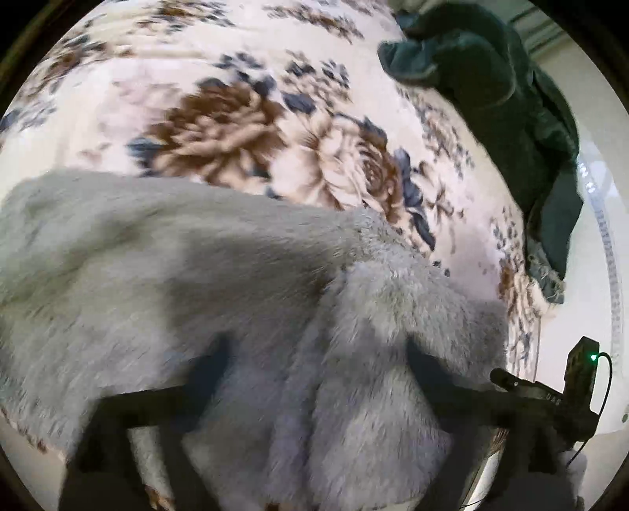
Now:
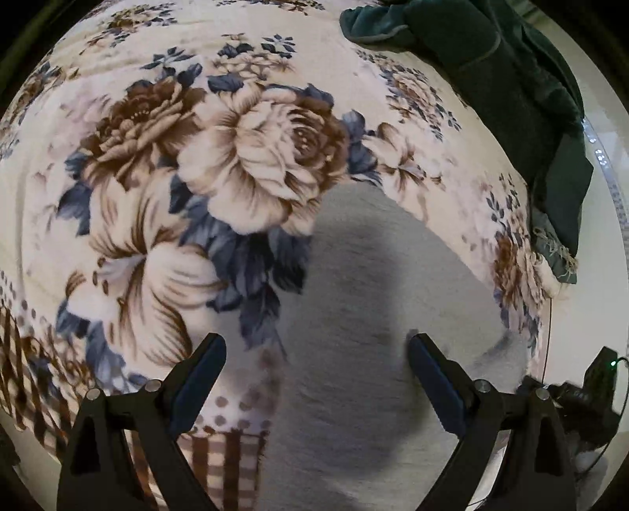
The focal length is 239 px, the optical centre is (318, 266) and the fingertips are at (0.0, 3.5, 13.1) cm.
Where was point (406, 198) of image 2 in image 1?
[442, 230]
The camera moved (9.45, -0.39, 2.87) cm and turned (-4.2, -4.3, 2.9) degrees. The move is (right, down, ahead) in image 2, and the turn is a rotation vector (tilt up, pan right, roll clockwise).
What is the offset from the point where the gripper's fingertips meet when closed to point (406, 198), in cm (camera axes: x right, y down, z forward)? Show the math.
In image 1: (442, 230)
Lens distortion: too large to triangulate
Depth ≈ 26.5 cm
Right of the camera ≈ 10.6 cm
Down from the camera ≈ -8.3 cm
From the fingertips = (right, down, depth) - fingertips = (10.6, -8.3, 26.5) - (0.0, 3.5, 13.1) = (10.6, -11.8, 13.4) cm
Would closing now pinch that exact spot? no
